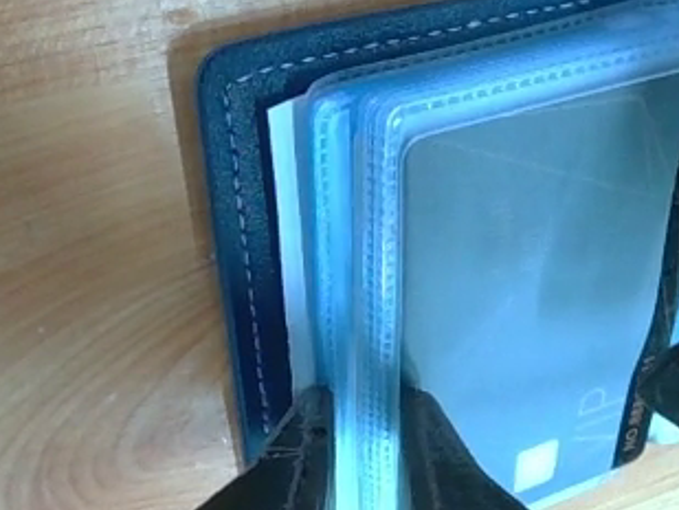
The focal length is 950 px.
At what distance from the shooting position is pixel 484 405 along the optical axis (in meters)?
0.15

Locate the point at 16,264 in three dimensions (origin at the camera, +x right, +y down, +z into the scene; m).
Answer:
(-0.041, 0.001, 0.121)

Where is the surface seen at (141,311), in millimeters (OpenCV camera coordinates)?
(-27, 8, 132)

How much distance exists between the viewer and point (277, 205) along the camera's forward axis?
127mm

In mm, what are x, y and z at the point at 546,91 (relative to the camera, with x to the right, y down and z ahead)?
(27, -22, 126)

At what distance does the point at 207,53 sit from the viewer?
11.9cm

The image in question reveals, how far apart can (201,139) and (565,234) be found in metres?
0.06

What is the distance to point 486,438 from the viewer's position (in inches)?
6.25

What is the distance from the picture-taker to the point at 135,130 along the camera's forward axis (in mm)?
120

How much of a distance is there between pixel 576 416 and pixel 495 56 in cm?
7.3

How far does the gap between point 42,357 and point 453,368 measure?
6.0cm

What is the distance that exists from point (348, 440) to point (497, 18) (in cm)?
6.6

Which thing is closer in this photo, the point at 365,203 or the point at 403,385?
the point at 365,203

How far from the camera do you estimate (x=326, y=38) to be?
123 millimetres

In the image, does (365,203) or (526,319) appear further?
(526,319)

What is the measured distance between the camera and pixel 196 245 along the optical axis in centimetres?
13.1

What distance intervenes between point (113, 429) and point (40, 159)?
44 millimetres

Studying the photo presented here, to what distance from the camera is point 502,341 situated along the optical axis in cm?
14.7

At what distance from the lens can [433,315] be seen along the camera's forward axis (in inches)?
5.42

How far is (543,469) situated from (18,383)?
3.67 inches
